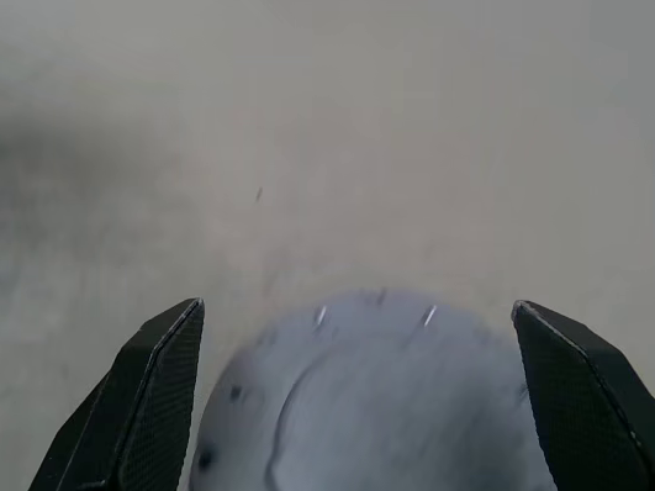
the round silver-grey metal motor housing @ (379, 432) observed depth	4.0 inches
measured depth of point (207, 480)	4.1 inches
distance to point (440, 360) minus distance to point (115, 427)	2.0 inches
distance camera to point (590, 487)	3.0 inches
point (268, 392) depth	4.4 inches
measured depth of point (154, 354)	3.0 inches
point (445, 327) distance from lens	5.1 inches
